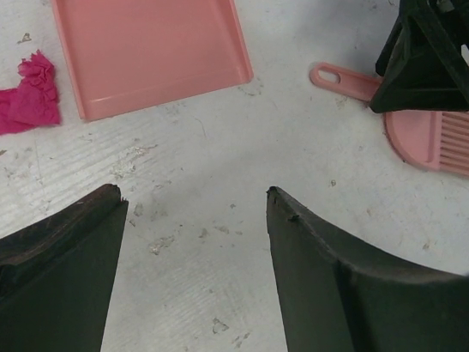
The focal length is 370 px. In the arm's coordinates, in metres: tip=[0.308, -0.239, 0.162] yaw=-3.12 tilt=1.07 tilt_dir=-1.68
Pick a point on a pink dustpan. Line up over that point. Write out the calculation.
Pink dustpan: at (150, 33)
Spot straight below the gripper: (158, 202)
Error right in the picture: about -0.012 m
Error up in the picture: about 0.138 m
Picture right, in the arm's axes = (cos(yaw), sin(yaw)) = (cos(-3.12), sin(-3.12)) = (-1.000, -0.022)
Picture up, in the arm's axes = (-sin(yaw), cos(yaw)) = (0.022, -1.000)
Move = error right * picture right + error up * picture up = -0.012 * (-1.000, -0.022) + 0.138 * (0.022, -1.000) = (0.015, -0.138) m
Target = tip + move = (0.308, -0.239) + (0.015, -0.138) = (0.323, -0.377) m
Distance to move = sqrt(0.015^2 + (-0.138)^2) = 0.139 m
Lined up to begin with (within 0.02 m)? 0.139 >= 0.02, so no
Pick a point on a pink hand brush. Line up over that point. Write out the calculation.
Pink hand brush: at (443, 141)
Spot straight below the gripper: (158, 202)
Error right in the picture: about 0.270 m
Error up in the picture: about 0.061 m
Picture right, in the arm's axes = (cos(yaw), sin(yaw)) = (cos(-3.12), sin(-3.12)) = (-1.000, -0.022)
Picture up, in the arm's axes = (-sin(yaw), cos(yaw)) = (0.022, -1.000)
Move = error right * picture right + error up * picture up = 0.270 * (-1.000, -0.022) + 0.061 * (0.022, -1.000) = (-0.269, -0.067) m
Target = tip + move = (0.308, -0.239) + (-0.269, -0.067) = (0.039, -0.306) m
Distance to move = sqrt((-0.269)^2 + (-0.067)^2) = 0.277 m
Lined up to begin with (within 0.02 m)? 0.277 >= 0.02, so no
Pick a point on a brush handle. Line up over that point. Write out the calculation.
Brush handle: at (355, 85)
Spot straight below the gripper: (158, 202)
Error right in the picture: about 0.176 m
Error up in the picture: about 0.109 m
Picture right, in the arm's axes = (cos(yaw), sin(yaw)) = (cos(-3.12), sin(-3.12)) = (-1.000, -0.022)
Picture up, in the arm's axes = (-sin(yaw), cos(yaw)) = (0.022, -1.000)
Move = error right * picture right + error up * picture up = 0.176 * (-1.000, -0.022) + 0.109 * (0.022, -1.000) = (-0.174, -0.113) m
Target = tip + move = (0.308, -0.239) + (-0.174, -0.113) = (0.134, -0.352) m
Distance to move = sqrt((-0.174)^2 + (-0.113)^2) = 0.207 m
Lined up to begin with (within 0.02 m)? 0.207 >= 0.02, so no
